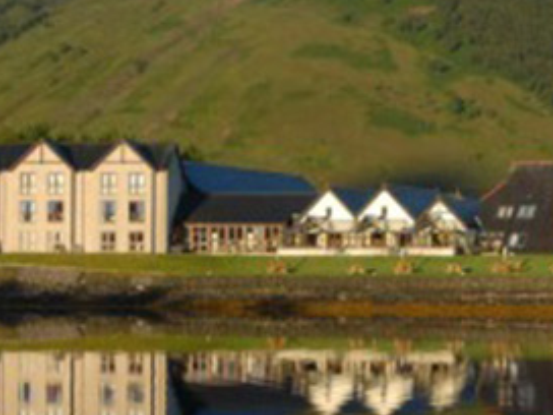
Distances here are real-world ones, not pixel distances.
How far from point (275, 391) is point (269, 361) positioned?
9.49 metres

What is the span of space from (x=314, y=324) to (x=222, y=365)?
20705 millimetres

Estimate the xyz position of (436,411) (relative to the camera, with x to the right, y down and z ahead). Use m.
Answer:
(3.88, 4.97, 37.94)

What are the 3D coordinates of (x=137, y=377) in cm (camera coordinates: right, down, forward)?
(-403, 495, 4622)

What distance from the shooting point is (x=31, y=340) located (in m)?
61.0

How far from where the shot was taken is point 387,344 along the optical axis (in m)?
59.5

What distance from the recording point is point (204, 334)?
2537 inches

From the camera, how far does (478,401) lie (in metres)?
40.2

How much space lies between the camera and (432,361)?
52383mm

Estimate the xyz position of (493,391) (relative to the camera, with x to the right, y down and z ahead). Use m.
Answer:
(5.90, 5.02, 42.45)

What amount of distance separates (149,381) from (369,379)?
254 inches

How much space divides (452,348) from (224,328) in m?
14.0

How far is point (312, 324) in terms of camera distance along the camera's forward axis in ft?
233

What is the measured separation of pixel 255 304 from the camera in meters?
77.6

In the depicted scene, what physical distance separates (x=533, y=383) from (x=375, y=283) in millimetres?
32913

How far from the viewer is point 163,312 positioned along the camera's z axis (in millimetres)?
78379

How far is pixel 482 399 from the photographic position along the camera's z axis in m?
40.6

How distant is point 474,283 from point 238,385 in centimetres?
3177
